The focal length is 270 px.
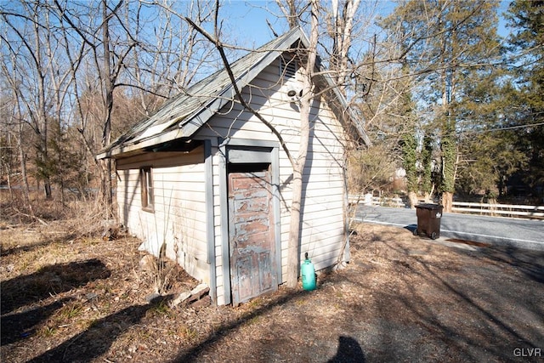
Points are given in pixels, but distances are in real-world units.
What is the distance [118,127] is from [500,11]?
27298mm

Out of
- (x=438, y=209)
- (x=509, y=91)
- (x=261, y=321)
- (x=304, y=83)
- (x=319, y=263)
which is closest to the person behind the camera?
(x=261, y=321)

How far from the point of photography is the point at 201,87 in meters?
6.63

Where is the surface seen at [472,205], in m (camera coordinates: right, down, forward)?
(13.57, 1.61, 18.59)

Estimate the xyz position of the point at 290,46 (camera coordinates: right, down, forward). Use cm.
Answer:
(35, -262, 532)

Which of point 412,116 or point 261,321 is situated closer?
point 261,321

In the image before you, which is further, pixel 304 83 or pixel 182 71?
pixel 182 71

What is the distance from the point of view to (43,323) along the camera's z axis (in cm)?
387

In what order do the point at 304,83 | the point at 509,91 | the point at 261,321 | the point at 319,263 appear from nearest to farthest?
the point at 261,321
the point at 304,83
the point at 319,263
the point at 509,91

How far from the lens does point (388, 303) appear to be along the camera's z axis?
16.3ft

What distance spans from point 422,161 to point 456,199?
646 centimetres

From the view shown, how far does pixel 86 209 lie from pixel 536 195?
28.6 metres

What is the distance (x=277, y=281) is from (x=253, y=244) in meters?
0.98

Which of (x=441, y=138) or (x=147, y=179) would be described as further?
(x=441, y=138)

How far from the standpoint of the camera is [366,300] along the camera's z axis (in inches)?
199

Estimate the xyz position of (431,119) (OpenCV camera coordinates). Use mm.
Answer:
(11230, -4372, 19328)

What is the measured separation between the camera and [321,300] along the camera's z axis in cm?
499

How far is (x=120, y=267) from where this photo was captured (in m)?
5.84

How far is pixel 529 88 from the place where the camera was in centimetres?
1653

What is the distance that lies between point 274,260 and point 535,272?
20.1 feet

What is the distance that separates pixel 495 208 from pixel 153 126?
69.3ft

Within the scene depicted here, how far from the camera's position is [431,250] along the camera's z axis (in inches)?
323

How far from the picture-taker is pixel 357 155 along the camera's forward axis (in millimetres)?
8461
